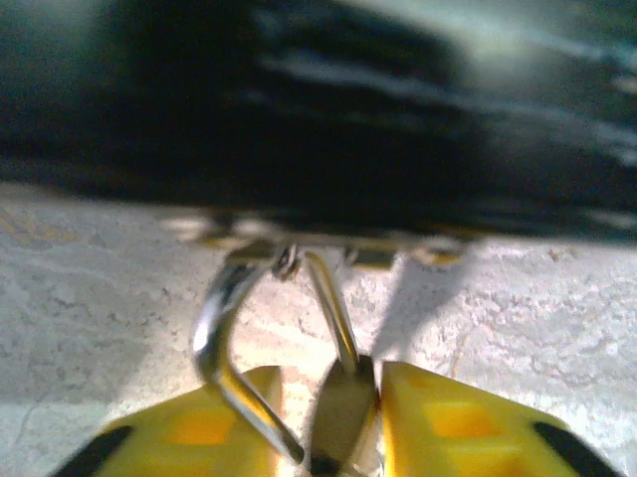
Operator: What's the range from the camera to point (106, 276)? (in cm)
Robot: 9.5 centimetres
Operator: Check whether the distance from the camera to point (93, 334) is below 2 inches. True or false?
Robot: False
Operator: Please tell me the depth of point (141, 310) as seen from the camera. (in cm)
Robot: 9.7 centimetres
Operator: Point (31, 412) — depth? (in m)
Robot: 0.093 metres
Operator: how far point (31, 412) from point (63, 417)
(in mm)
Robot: 7 millimetres
